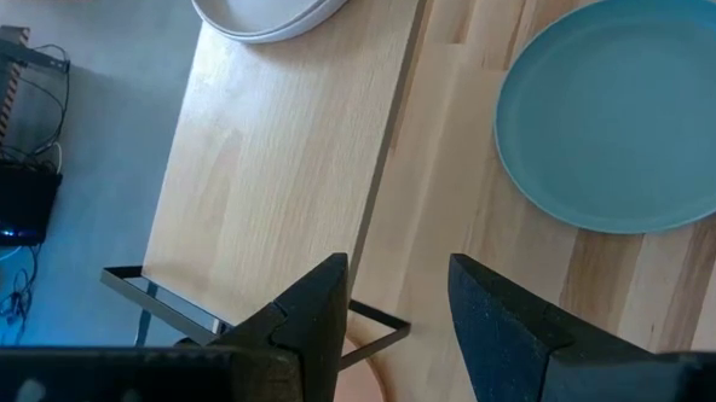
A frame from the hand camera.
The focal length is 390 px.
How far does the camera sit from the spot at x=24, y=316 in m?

2.22 meters

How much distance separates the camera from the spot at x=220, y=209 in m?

0.30 meters

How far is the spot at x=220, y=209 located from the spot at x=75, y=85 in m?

2.52 meters

